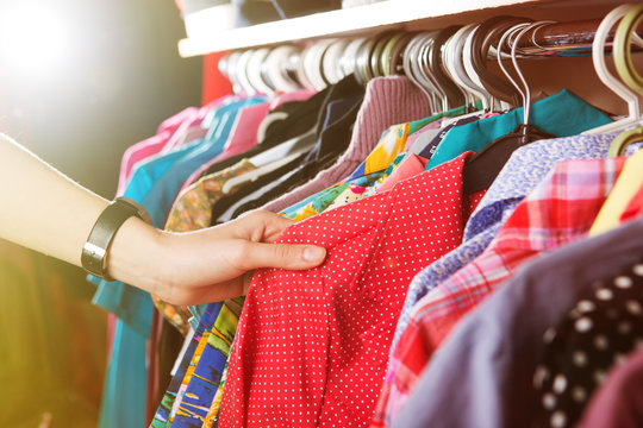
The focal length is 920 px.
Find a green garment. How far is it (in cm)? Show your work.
Location: (541, 115)
Opposite edges: (429, 161), (595, 108)
Size in pixels = √((595 − 429)² + (161 − 108)²) = 174 px
True size ≈ 20.8 cm
Depth = focal length × true size ÷ size in pixels = 920 × 20.8 ÷ 174 = 110.0 cm
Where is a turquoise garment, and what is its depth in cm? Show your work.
Location: (158, 202)
Opposite edges: (111, 312), (228, 102)
Size in pixels = √((228 − 111)² + (312 − 102)²) = 240 px
True size ≈ 40.5 cm
Depth = focal length × true size ÷ size in pixels = 920 × 40.5 ÷ 240 = 155.2 cm
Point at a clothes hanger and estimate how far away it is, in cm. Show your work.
Location: (513, 139)
Opposite edges: (486, 188), (535, 23)
Size in pixels = √((535 − 486)² + (188 − 23)²) = 172 px
True size ≈ 19.2 cm
Depth = focal length × true size ÷ size in pixels = 920 × 19.2 ÷ 172 = 102.7 cm
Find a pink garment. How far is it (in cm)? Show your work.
Location: (366, 132)
Opposite edges: (275, 212), (413, 85)
Size in pixels = √((413 − 275)² + (212 − 85)²) = 188 px
True size ≈ 27.0 cm
Depth = focal length × true size ÷ size in pixels = 920 × 27.0 ÷ 188 = 132.1 cm
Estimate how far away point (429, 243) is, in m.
1.005
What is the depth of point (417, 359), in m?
0.796
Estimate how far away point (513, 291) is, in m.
0.710
